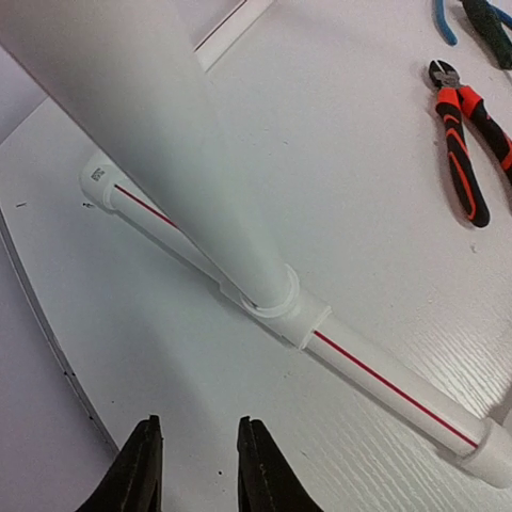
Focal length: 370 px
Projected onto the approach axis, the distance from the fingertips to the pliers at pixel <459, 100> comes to 203 mm.
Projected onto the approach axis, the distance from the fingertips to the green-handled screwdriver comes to 247 mm.
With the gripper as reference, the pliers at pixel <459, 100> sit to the right.
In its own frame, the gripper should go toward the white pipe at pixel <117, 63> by 12 mm to the left and 92 mm up.
